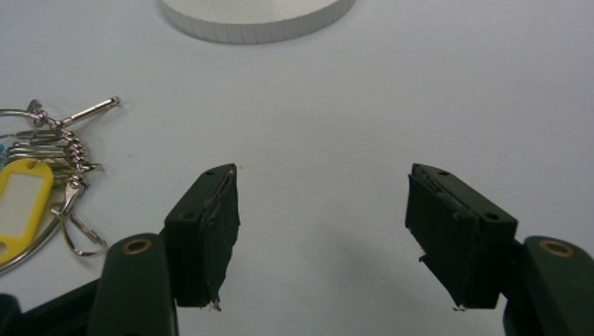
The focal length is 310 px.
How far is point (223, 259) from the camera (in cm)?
8.1
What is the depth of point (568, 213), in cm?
14.1
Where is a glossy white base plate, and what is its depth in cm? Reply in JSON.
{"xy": [226, 21], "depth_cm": 21.0}
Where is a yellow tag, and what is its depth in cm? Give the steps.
Location: (27, 175)
Edge pixels: (26, 160), (26, 248)
Size in the image = 248 - 160 = 88 px
True size ≈ 4.1 cm
Depth = focal length · true size / size in the image = 310 · 4.1 / 88 = 14.4 cm
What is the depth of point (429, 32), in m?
0.22
